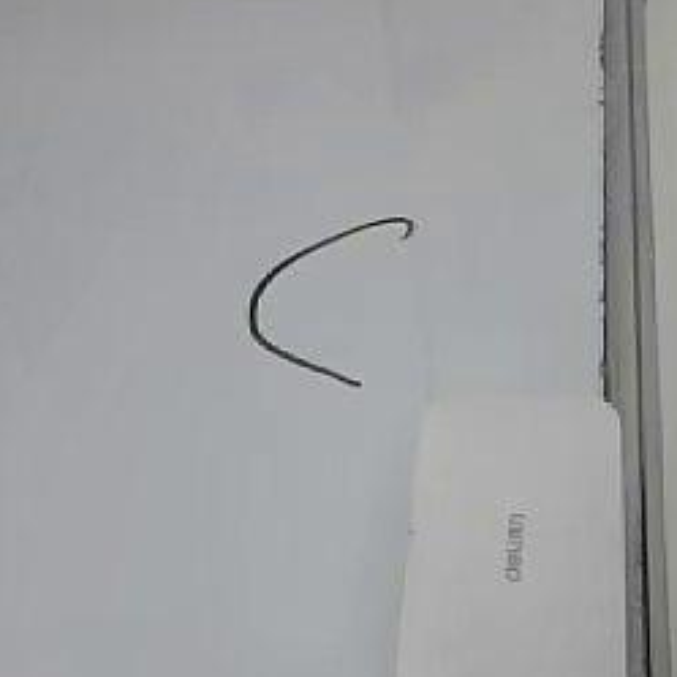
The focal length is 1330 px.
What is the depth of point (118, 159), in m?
0.512
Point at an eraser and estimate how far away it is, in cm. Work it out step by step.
Pixel: (509, 594)
Endpoints: (404, 592), (632, 603)
Size in pixels = sqrt((632 - 404)**2 + (603 - 592)**2) = 228 px
Physical size ~ 6.3 cm
Depth = focal length * physical size / size in pixels = 1330 * 6.3 / 228 = 36.8 cm
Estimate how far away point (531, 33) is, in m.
0.550
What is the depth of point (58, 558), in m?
0.406
